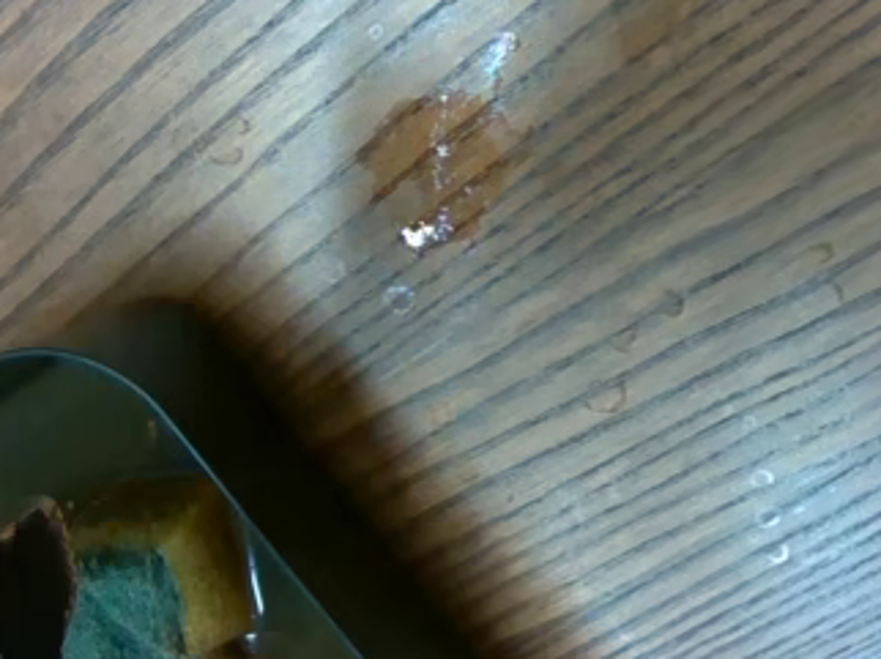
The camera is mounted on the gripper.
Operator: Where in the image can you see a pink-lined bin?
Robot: pink-lined bin not visible
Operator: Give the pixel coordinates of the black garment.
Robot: no black garment visible
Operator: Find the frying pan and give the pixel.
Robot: not in frame
Operator: Where in the image can you see the sponge?
Robot: (119, 611)
